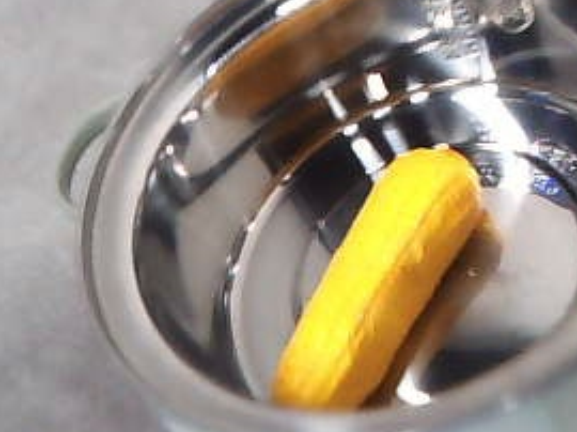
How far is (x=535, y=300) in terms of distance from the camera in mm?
390

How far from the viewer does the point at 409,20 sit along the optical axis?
41.8 centimetres

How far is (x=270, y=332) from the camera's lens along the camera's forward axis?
420 mm

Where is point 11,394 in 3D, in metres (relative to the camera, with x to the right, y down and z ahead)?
(-0.149, 0.097, 0.523)

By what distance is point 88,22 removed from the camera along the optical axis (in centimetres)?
69.8

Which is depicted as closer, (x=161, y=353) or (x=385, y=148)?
(x=161, y=353)

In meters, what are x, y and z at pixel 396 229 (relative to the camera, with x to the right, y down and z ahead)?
(0.042, 0.005, 0.373)

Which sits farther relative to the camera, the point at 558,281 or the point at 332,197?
the point at 332,197

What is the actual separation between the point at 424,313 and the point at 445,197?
4.9cm

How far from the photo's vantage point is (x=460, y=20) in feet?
1.340

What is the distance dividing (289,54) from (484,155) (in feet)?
0.324

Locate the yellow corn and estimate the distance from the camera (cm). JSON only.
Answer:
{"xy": [379, 279], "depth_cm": 36.6}

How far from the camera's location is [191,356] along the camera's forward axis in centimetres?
35.8

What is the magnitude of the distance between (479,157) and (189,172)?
13.2 cm

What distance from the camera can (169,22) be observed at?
66.0 cm

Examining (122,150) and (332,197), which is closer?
(122,150)

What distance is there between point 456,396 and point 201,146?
0.603 ft

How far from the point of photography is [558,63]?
396 mm
